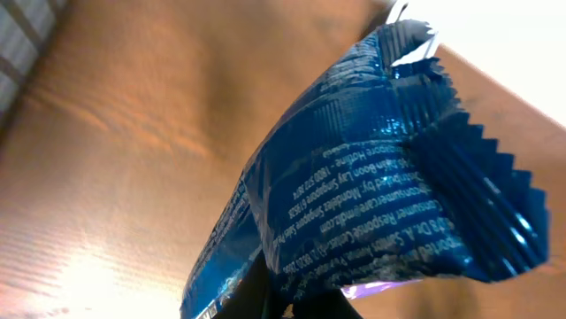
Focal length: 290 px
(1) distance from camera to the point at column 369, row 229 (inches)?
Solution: Approx. 2.4 inches.
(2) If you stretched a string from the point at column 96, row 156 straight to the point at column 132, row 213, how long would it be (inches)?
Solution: Approx. 2.8 inches.
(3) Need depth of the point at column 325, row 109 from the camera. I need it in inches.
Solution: Approx. 3.0 inches.
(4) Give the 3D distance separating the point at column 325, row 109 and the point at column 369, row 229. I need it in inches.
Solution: Approx. 1.3 inches.
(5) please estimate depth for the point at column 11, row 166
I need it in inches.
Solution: Approx. 11.0 inches.
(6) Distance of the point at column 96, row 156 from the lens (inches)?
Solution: Approx. 12.1 inches.
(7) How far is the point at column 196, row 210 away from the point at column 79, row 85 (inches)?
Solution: Approx. 7.3 inches.
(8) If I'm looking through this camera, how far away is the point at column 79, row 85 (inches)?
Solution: Approx. 12.0 inches.
